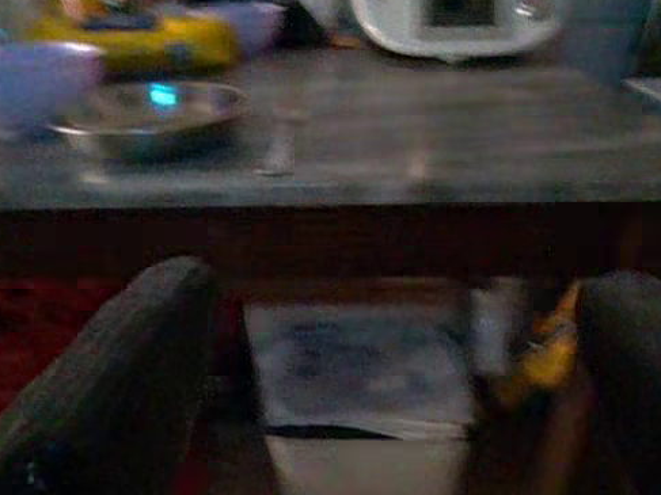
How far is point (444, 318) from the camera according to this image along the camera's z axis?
937mm

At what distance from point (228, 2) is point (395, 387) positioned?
65.6 centimetres

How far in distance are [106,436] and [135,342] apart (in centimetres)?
1.4

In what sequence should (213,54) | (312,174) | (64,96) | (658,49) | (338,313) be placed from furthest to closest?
(338,313), (658,49), (213,54), (64,96), (312,174)

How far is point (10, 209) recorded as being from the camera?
38.0 centimetres

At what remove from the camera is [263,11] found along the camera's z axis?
77.9cm

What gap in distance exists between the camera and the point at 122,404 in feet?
0.213

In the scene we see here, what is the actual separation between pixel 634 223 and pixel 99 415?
0.384 m

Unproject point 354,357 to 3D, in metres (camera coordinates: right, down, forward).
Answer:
(0.039, 0.178, 0.889)

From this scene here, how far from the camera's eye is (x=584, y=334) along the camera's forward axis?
10.0cm

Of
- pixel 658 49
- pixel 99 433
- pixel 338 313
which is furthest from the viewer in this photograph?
pixel 338 313

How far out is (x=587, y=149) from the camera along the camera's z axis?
394 mm

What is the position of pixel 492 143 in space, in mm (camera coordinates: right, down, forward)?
(122, -80, 416)

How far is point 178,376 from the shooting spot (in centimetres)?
8.1

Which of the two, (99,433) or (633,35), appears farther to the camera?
(633,35)

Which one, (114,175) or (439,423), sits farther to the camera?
(439,423)

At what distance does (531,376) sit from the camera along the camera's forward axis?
2.731 feet

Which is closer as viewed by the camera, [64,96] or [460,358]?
[64,96]

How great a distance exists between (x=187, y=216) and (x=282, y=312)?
0.636 m

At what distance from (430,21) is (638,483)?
676 mm

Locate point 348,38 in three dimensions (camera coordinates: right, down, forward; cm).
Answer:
(2.7, -32.2, 84.8)

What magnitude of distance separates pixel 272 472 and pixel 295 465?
0.181 metres

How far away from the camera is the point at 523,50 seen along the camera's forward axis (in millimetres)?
659
